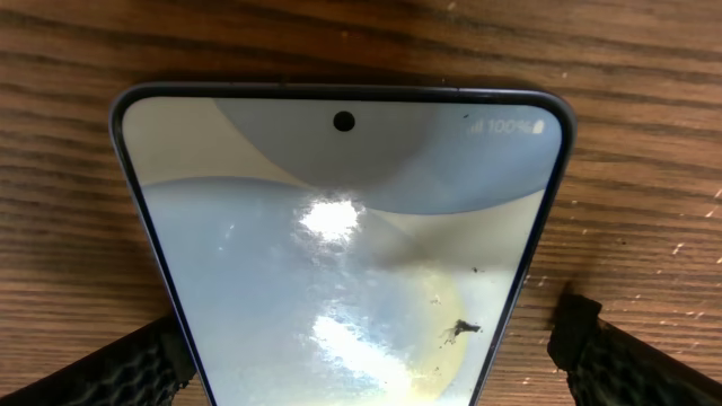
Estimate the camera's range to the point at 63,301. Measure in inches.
Around 3.5 in
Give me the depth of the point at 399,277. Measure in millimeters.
Around 79 mm
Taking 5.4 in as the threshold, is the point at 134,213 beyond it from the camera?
No
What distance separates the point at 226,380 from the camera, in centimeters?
Around 9.7 cm
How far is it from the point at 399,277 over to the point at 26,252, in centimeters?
Around 8.3 cm
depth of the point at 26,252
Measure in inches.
Around 3.2 in
